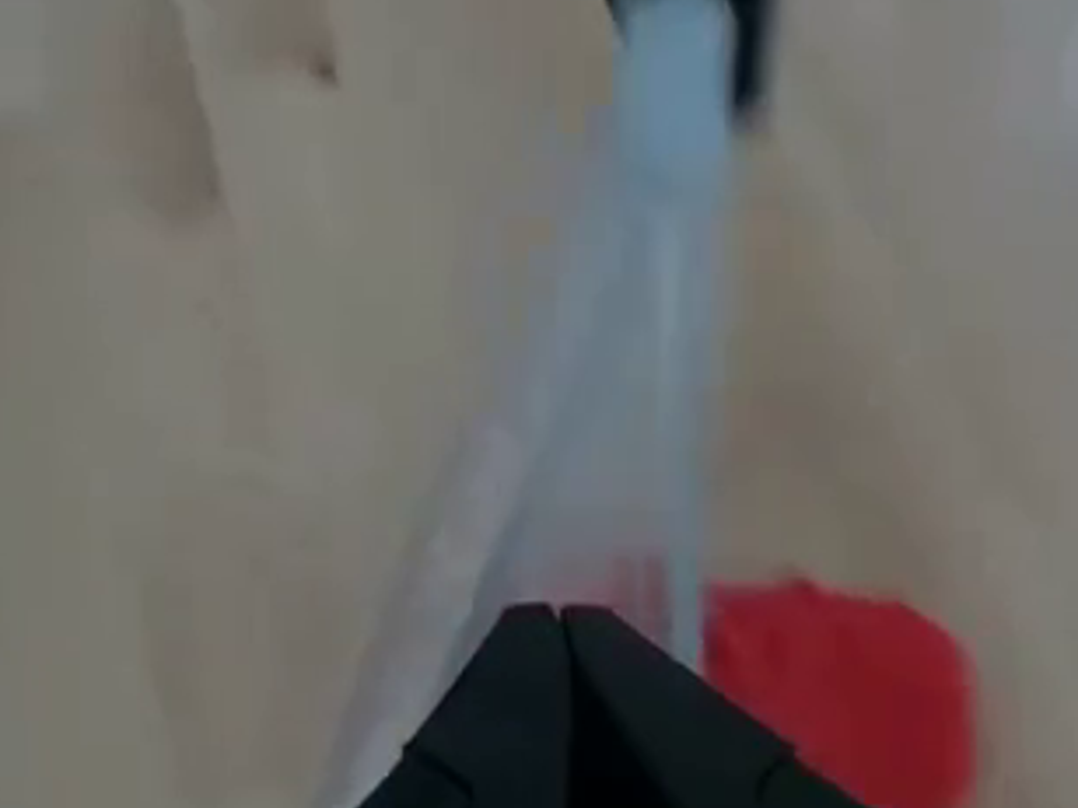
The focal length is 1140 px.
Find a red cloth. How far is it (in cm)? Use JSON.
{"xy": [845, 669], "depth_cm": 24.4}
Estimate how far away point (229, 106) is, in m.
0.334
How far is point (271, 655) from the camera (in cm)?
27.0
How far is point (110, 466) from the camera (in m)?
0.289
